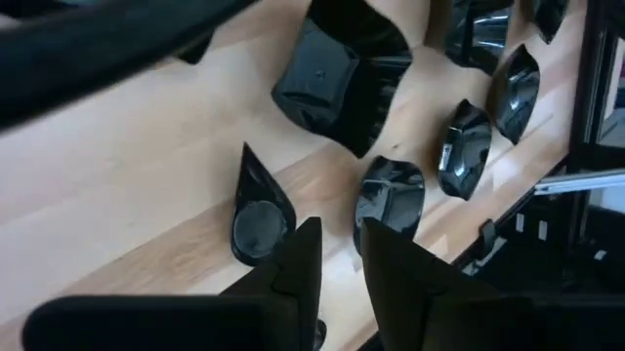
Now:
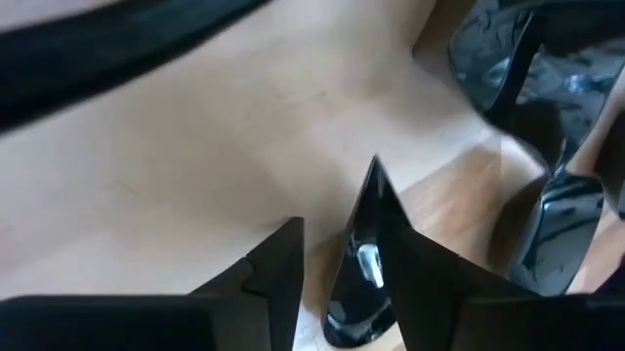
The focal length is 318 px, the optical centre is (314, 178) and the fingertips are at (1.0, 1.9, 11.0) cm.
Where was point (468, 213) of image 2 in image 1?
[332, 186]
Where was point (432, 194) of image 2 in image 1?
[302, 173]
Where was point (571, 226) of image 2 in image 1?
[405, 191]
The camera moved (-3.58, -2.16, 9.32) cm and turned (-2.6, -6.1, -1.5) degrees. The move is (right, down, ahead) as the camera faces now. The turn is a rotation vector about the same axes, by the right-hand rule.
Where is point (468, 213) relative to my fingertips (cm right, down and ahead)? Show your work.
Same point in image 1: (332, 186)
Lens distortion: small
Without the rotation = (332, 186) rotated by (2.6, 6.1, 1.5) degrees = (366, 172)
Disparity in x = 366 - 468 = -102 px
Pixels from centre = 366 - 314 = 52 px
Depth = (focal length × move right - pixels from centre × move ahead) / disparity = (318 × (-3.58) - 52 × 9.32) / (-102) = (-1138.44 - 484.64) / (-102) = -1623.08 / (-102) = 15.9 cm
Right of the camera = (x - centre x) × depth / focal length = (468 - 314) × 15.9 / 318 = 7.7 cm
Down from the camera = (y - centre y) × depth / focal length = (213 - 178) × 15.9 / 318 = 1.8 cm
Offset = (right, down, depth) - fingertips = (7.7, 1.8, 15.9) - (1.0, 1.9, 11.0) = (6.7, -0.1, 4.9) cm
Between the fingers? no
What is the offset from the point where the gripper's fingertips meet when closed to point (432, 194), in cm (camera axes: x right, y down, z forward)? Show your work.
Same point in image 1: (302, 173)
Lens distortion: small
Without the rotation = (302, 173) rotated by (2.6, 6.1, 1.5) degrees = (336, 159)
Disparity in x = 336 - 432 = -96 px
Pixels from centre = 336 - 314 = 22 px
Depth = (focal length × move right - pixels from centre × move ahead) / disparity = (318 × (-3.58) - 22 × 9.32) / (-96) = (-1138.44 - 205.04) / (-96) = -1343.48 / (-96) = 14.0 cm
Right of the camera = (x - centre x) × depth / focal length = (432 - 314) × 14.0 / 318 = 5.2 cm
Down from the camera = (y - centre y) × depth / focal length = (194 - 178) × 14.0 / 318 = 0.7 cm
Offset = (right, down, depth) - fingertips = (5.2, 0.7, 14.0) - (1.0, 1.9, 11.0) = (4.2, -1.2, 3.0) cm
Between the fingers? no
